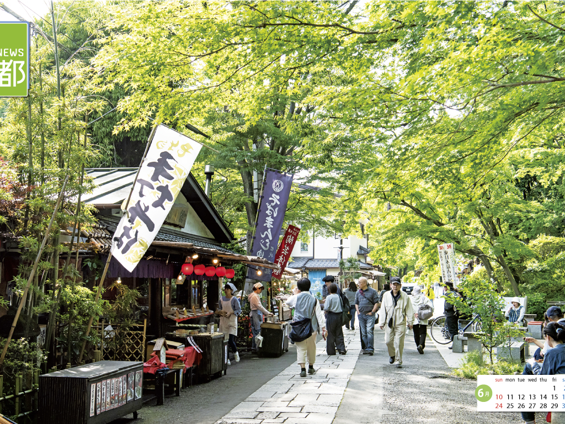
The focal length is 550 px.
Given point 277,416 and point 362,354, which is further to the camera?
point 362,354

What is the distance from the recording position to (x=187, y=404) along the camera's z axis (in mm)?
8791

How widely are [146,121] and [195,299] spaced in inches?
327

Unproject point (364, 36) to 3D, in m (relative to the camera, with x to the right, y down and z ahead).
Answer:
(1.22, -2.61, 8.10)

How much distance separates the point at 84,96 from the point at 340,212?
580 inches

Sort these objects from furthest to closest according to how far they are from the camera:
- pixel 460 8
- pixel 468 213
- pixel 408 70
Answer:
pixel 468 213 → pixel 408 70 → pixel 460 8

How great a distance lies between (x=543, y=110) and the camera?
776 centimetres

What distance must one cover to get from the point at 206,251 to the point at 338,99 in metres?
5.61

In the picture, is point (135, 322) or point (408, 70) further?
point (135, 322)

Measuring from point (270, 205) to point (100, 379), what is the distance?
391 inches

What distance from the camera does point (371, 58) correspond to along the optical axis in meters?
8.66

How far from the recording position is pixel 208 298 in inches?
755

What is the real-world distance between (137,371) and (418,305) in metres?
11.1

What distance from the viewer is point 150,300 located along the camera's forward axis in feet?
46.1

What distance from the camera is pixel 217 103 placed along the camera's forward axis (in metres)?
10.4

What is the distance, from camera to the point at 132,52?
9.11m

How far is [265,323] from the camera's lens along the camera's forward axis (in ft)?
50.2

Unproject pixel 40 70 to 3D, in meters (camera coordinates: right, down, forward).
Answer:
(-3.34, -1.95, 7.54)

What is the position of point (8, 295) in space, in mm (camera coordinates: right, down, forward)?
(-5395, 1633, 10759)

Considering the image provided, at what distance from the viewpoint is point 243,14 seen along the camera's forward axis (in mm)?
7906

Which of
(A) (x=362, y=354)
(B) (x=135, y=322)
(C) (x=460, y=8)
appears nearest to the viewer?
(C) (x=460, y=8)

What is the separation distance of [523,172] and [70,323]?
17136 mm

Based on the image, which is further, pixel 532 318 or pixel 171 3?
pixel 532 318
